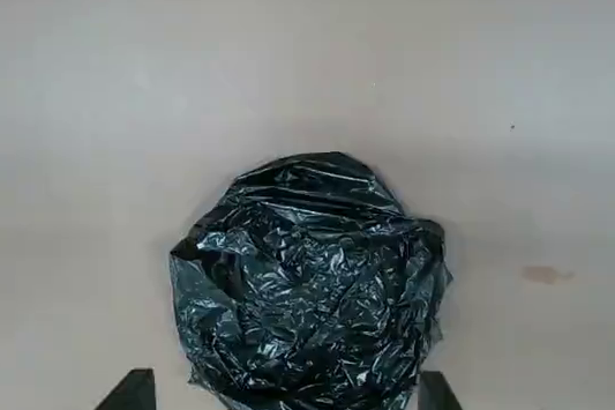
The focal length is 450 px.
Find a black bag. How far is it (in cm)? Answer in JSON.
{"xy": [309, 284], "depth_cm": 55.6}
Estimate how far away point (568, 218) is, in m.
0.559
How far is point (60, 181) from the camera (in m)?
0.544
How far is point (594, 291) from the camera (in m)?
0.582
